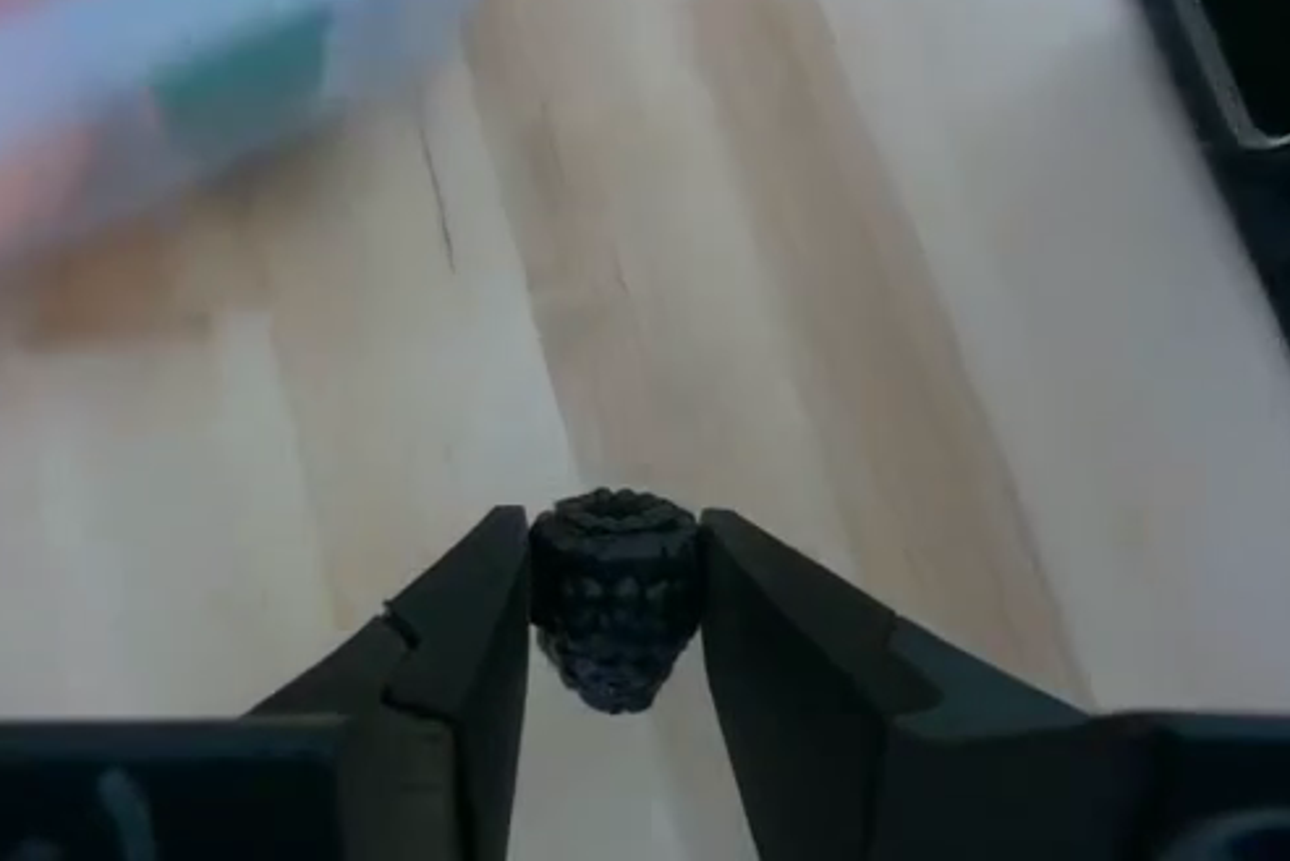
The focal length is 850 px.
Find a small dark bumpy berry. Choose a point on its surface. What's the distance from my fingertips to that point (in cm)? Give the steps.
Where the fingertips would meet: at (612, 546), depth ≈ 11.0 cm
Small dark bumpy berry: at (616, 543), depth ≈ 10.0 cm
Ahead = object depth - fingertip depth = 10.0 - 11.0 = -1.0 cm
Right of the fingertips ≈ 0.0 cm
Down from the fingertips ≈ -0.2 cm
Distance = sqrt(ahead^2 + right^2 + down^2) = sqrt((-1.0)^2 + 0.0^2 + (-0.2)^2) = 1.0 cm
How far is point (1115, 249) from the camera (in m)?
0.167
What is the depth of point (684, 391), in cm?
15.4
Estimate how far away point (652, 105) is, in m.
0.165
